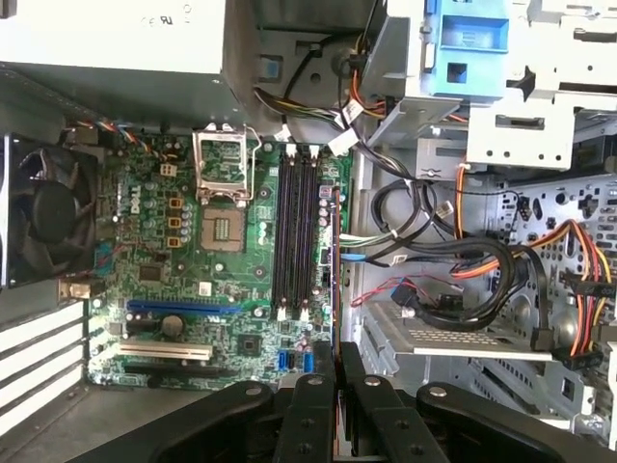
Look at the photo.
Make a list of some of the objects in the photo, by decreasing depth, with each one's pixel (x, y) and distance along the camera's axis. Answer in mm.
black cable bundle: [378, 201]; 373 mm
green motherboard: [186, 302]; 365 mm
metal CPU socket bracket: [241, 193]; 358 mm
black cable bundle: [479, 317]; 280 mm
black cooling fan: [48, 193]; 257 mm
blue plastic latch: [469, 38]; 211 mm

